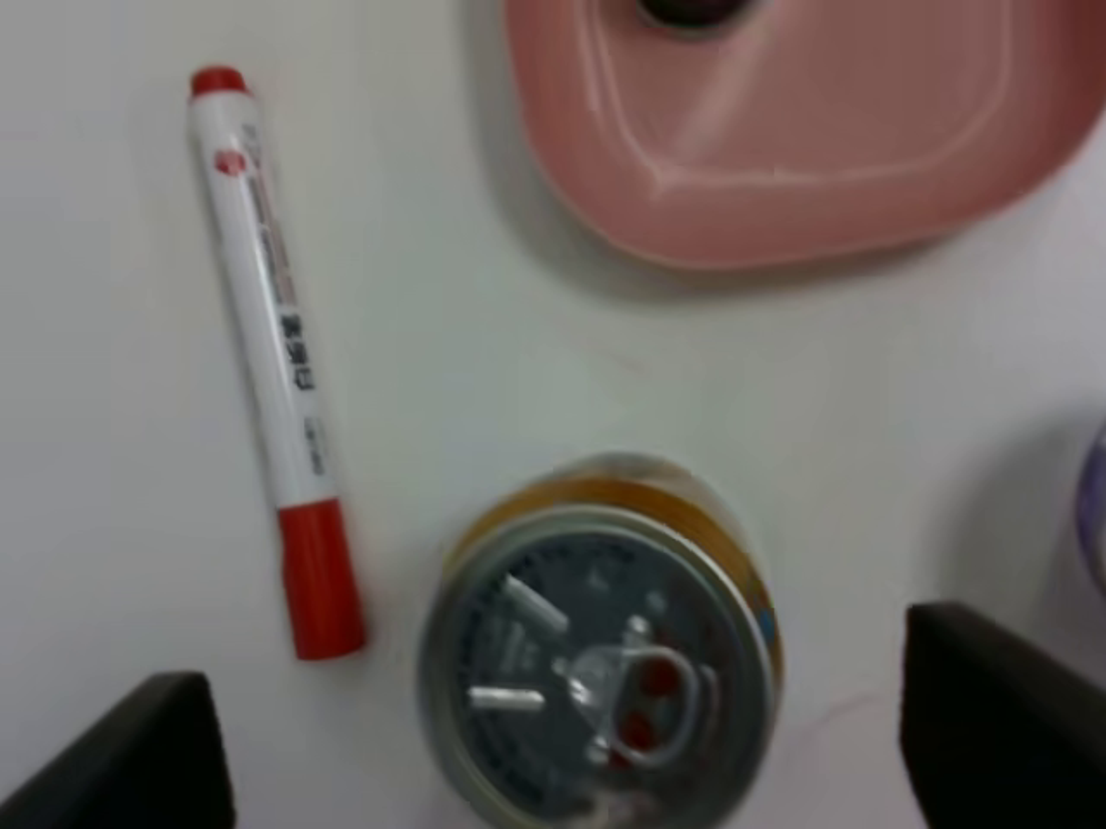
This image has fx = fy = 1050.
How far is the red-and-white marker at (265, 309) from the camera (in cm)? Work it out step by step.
Real span ≈ 15.7 cm
Opposite edges: (217, 67), (334, 657)
Apparent span = √((334 - 217)² + (657 - 67)²) = 601 px
Depth = focal length × real span / apparent span = 1050 × 15.7 / 601 = 27.4 cm
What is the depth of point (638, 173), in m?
0.267
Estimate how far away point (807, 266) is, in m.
0.261
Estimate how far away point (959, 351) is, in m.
0.254
